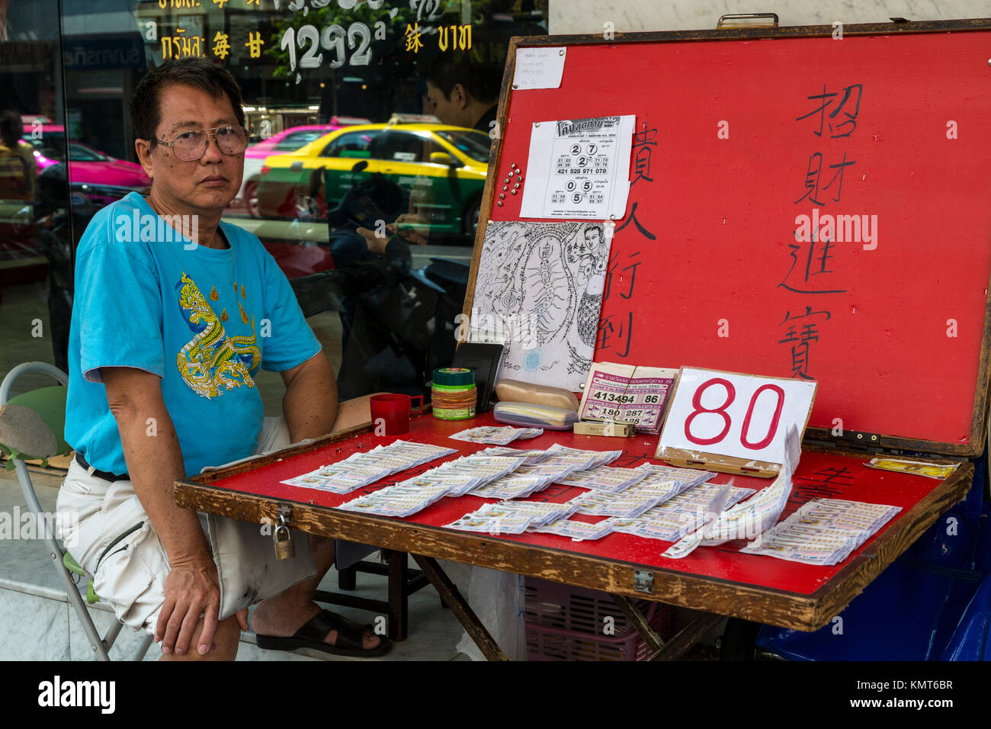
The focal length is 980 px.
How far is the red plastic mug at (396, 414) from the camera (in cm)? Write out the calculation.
Opposite edges: (369, 405), (423, 405)
Physical size: about 12.3 cm
Apparent size = 423 - 369 = 54 px
Distance = focal length * physical size / apparent size = 980 * 12.3 / 54 = 223.2 cm
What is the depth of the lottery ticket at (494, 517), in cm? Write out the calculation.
Opposite edges: (445, 526), (532, 516)
Physical size: about 14.6 cm
Apparent size = sqrt((532 - 445)^2 + (526 - 516)^2) = 88 px
Distance = focal length * physical size / apparent size = 980 * 14.6 / 88 = 162.6 cm
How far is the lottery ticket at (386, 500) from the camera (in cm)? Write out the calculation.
Opposite edges: (339, 508), (447, 487)
Physical size: about 19.6 cm
Apparent size = sqrt((447 - 339)^2 + (508 - 487)^2) = 110 px
Distance = focal length * physical size / apparent size = 980 * 19.6 / 110 = 174.6 cm
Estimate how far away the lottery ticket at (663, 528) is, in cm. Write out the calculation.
Opposite edges: (610, 519), (705, 521)
Physical size: about 15.6 cm
Apparent size = sqrt((705 - 610)^2 + (521 - 519)^2) = 95 px
Distance = focal length * physical size / apparent size = 980 * 15.6 / 95 = 160.9 cm
